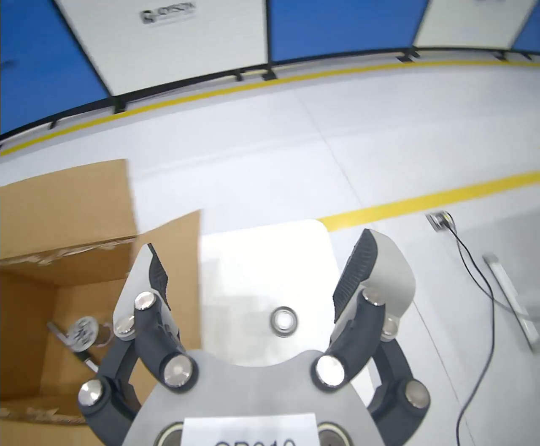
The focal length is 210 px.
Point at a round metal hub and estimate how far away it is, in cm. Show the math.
Pixel: (284, 319)
Opposite edges: (270, 322), (297, 322)
Apparent span = 297 - 270 = 27 px
Physical span: about 5.1 cm
Distance = focal length * physical span / apparent span = 210 * 5.1 / 27 = 39.7 cm
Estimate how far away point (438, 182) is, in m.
1.24
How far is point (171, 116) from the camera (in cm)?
171.2
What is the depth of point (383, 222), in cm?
113.9
